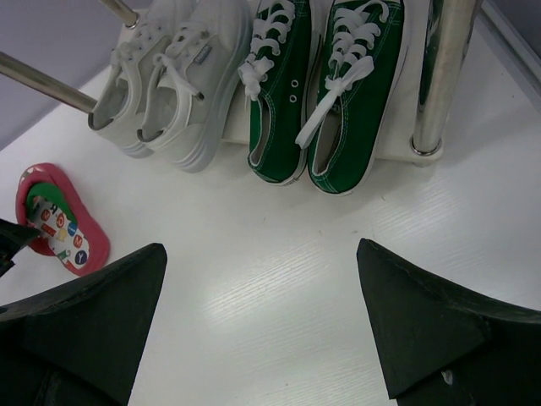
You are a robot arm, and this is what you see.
Shove the green sneaker at (276,71) away from the white sneaker at (194,80): does it go right or left in this picture?
right
Suppose the white sneaker at (194,80) and the green sneaker at (276,71) trade spots. Would the white sneaker at (194,80) then be the one farther right in the image?
yes
